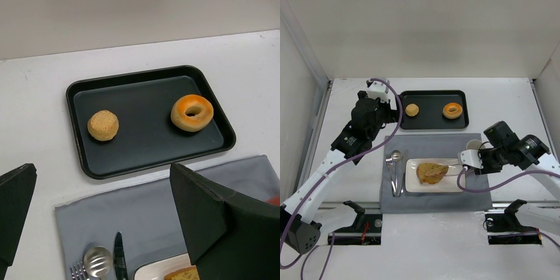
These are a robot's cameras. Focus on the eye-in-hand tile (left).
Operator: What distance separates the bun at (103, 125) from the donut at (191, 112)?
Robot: 8.2 inches
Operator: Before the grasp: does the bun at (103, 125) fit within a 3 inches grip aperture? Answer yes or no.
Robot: yes
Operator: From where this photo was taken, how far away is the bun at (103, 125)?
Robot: 18.2 inches
